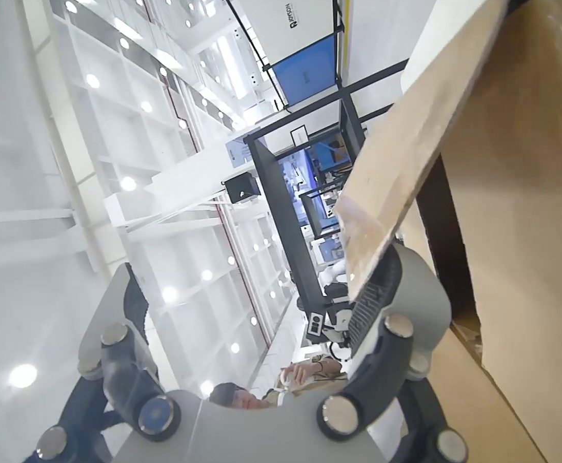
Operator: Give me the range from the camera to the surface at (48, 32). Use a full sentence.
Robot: The surface at (48, 32) sits 2547 mm from the camera.
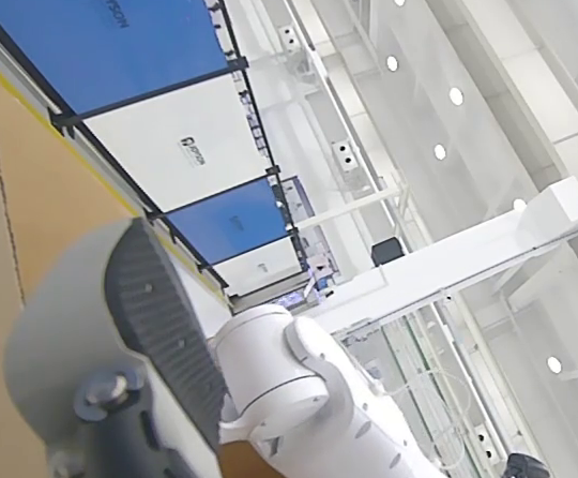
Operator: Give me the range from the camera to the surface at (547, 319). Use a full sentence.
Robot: The surface at (547, 319) sits 7019 mm from the camera.
